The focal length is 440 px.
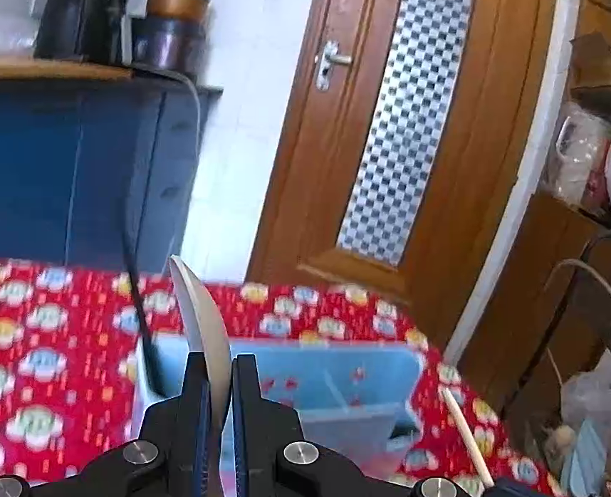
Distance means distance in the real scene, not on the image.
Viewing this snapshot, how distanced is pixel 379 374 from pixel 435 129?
53.05 inches

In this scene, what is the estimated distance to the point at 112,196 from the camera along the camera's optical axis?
1.104 m

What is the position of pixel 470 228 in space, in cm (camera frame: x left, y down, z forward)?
(-62.1, -7.5, 156.9)

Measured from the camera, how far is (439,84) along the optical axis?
1.442 metres

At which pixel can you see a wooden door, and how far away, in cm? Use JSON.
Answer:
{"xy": [406, 107], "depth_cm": 148.3}

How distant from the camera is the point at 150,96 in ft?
3.654

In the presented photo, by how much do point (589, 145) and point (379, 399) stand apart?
1216 millimetres

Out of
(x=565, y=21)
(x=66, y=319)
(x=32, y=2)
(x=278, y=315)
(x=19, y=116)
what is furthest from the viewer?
(x=565, y=21)

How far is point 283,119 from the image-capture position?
61.80 inches

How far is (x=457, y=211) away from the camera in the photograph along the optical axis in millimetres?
1562

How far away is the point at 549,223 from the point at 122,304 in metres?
1.231

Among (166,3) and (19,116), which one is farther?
(166,3)

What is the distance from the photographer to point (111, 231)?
1.154 m

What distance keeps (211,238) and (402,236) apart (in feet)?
2.467

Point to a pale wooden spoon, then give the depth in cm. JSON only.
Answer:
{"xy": [201, 327], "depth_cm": 11.1}

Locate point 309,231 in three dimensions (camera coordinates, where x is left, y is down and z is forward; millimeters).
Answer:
(-15, -65, 1655)

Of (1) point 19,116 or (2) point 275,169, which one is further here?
(2) point 275,169

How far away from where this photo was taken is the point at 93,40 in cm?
101.2

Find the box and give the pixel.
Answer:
[328, 406]

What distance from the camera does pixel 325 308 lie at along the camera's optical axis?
578 millimetres

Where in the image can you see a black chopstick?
(139, 313)
